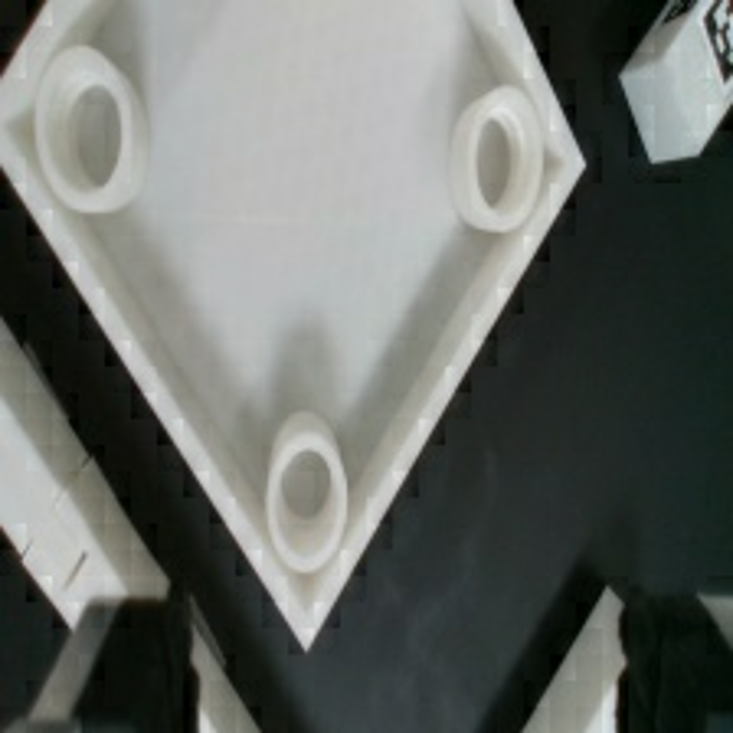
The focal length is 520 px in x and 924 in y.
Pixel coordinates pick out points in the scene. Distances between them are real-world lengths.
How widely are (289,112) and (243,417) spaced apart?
77mm

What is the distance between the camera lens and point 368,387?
0.774 feet

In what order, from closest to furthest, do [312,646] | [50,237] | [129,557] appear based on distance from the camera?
[50,237] < [129,557] < [312,646]

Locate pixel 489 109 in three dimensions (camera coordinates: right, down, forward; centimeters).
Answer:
(4.8, -5.7, 21.0)

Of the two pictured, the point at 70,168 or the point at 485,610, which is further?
the point at 485,610

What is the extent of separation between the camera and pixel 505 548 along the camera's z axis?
0.257 metres

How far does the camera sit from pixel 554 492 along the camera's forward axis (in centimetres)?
26.0

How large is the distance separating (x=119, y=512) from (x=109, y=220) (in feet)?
0.224

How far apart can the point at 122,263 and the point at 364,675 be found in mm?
150

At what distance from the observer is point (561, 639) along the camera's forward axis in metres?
0.267

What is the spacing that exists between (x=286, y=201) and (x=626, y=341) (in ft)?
0.568

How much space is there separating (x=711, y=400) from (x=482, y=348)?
130 mm

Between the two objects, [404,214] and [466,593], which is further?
[466,593]

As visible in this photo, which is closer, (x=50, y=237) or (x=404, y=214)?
(x=50, y=237)

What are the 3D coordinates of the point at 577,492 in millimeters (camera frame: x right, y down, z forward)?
(104, 38, 263)

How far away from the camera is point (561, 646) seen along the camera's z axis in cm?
26.7

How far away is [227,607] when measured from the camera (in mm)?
234

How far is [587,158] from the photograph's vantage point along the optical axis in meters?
0.250

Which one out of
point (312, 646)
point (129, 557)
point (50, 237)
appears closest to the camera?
point (50, 237)

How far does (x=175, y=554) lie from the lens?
0.750 feet

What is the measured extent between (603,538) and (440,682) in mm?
94

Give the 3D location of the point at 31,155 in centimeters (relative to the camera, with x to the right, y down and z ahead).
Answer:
(-12.4, -4.2, 18.8)

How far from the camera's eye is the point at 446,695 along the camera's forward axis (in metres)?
0.256
